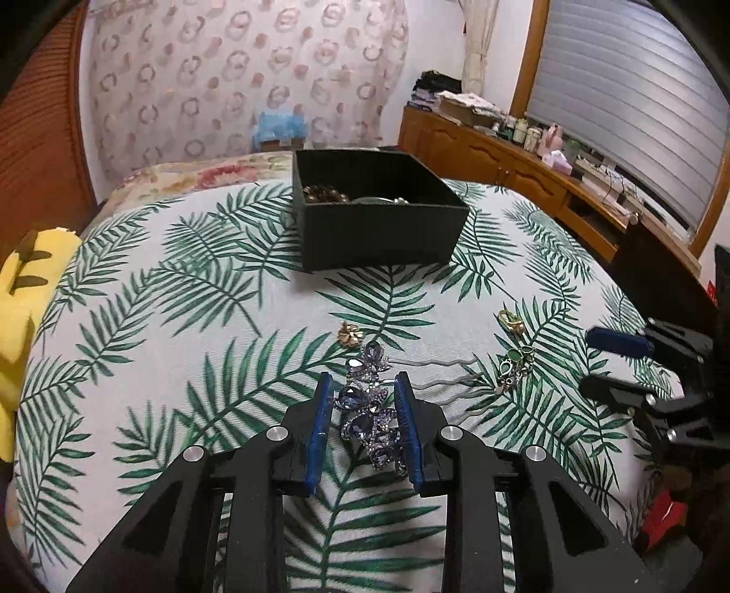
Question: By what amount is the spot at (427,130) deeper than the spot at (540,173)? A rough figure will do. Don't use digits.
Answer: twenty-six inches

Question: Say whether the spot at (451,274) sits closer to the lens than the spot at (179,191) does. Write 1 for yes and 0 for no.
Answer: 1

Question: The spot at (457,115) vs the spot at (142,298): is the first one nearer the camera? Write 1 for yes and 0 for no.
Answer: 0

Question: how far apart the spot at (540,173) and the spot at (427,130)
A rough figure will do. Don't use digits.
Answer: thirty-nine inches

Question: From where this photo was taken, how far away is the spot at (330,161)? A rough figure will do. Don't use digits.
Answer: ten inches

